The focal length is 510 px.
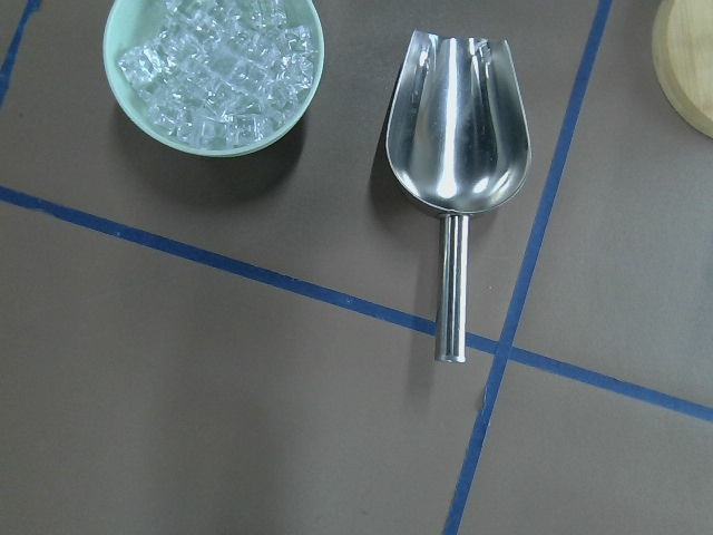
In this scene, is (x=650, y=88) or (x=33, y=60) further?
(x=650, y=88)

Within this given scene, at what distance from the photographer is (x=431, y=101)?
362mm

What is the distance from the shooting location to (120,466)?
1.163 ft

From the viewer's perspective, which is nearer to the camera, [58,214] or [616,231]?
[58,214]

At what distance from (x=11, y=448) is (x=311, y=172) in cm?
28.1

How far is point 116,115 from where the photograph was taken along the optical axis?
0.369 m

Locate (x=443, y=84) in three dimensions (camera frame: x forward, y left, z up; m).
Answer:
(0.367, -0.061, 0.129)

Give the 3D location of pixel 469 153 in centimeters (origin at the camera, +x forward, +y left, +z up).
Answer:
(35.4, -7.7, 7.7)

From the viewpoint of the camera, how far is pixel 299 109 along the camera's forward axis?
0.326 meters

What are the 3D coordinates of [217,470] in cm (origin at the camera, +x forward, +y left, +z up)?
(35.9, 9.8, -14.3)

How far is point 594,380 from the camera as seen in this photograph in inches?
14.93

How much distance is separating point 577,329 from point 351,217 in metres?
0.186

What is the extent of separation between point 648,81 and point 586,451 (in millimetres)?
285

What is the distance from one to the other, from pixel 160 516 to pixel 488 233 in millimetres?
306

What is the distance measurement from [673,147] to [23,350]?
1.632 ft

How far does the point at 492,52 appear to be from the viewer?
1.210ft

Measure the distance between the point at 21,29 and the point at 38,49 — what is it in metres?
0.019

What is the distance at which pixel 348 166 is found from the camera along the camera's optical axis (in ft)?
1.239

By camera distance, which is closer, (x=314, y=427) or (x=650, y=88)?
(x=314, y=427)

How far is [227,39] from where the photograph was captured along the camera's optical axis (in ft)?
1.124

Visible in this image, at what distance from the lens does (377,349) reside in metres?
0.371
